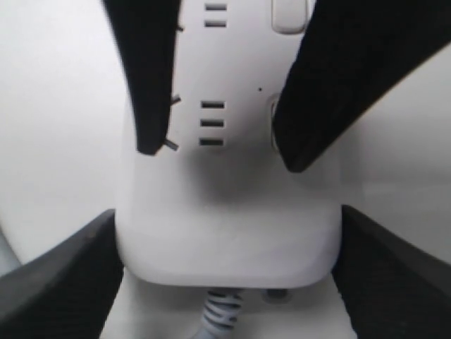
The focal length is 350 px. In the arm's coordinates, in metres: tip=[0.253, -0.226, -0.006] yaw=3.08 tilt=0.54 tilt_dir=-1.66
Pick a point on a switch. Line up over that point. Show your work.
Switch: pixel (290, 13)
Spot straight below the gripper: (229, 246)
Error right in the picture ≈ 0.020 m
Error up in the picture ≈ 0.077 m
Picture right, in the arm's axes = (cos(yaw), sin(yaw)) = (cos(3.08), sin(3.08)) = (-0.998, 0.062)
Picture up, in the arm's axes = (-sin(yaw), cos(yaw)) = (-0.062, -0.998)
Move = error right × picture right + error up × picture up = 0.020 × (-0.998, 0.062) + 0.077 × (-0.062, -0.998) = (-0.025, -0.076) m
Goal = tip + move = (0.253, -0.226) + (-0.025, -0.076) = (0.228, -0.302) m
Distance to move = √((-0.025)² + (-0.076)²) = 0.080 m
Lined up before moving (within 0.02 m)? 0.080 ≥ 0.02, so no
